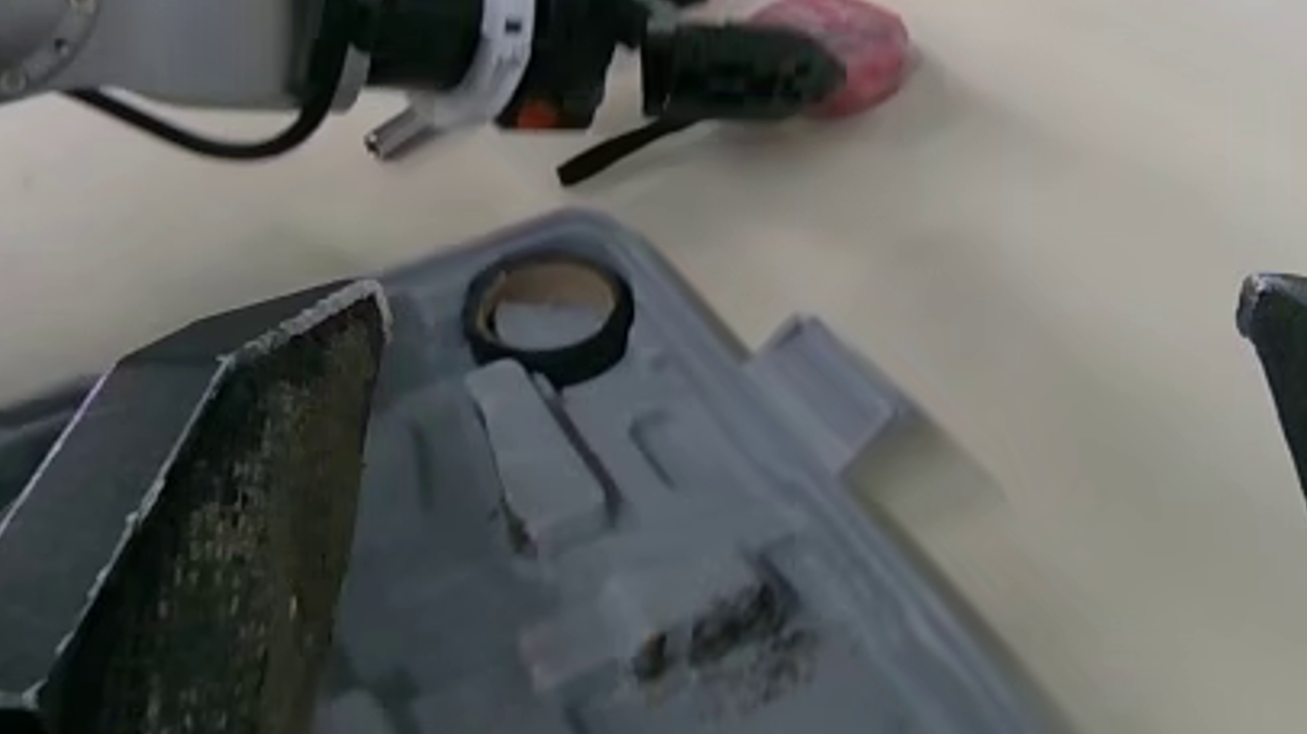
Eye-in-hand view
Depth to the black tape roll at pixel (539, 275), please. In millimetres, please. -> 350 mm.
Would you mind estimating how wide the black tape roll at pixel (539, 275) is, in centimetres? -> 4.6 cm.
